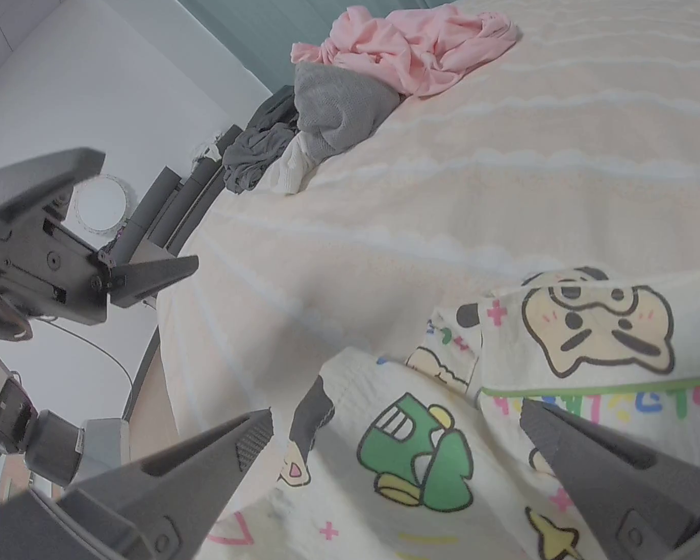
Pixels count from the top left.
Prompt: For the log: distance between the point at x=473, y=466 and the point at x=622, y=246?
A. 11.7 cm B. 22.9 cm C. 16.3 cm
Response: A.

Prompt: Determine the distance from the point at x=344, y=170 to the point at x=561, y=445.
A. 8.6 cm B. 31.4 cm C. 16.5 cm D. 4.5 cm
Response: B.

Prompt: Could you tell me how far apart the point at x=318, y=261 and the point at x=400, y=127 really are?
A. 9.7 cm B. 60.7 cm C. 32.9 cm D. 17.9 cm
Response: D.

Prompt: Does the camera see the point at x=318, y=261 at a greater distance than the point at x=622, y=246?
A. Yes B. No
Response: A.

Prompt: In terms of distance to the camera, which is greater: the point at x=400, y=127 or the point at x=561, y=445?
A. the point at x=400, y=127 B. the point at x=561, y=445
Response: A.

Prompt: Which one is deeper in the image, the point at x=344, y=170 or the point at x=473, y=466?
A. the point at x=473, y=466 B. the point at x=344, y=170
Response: B.

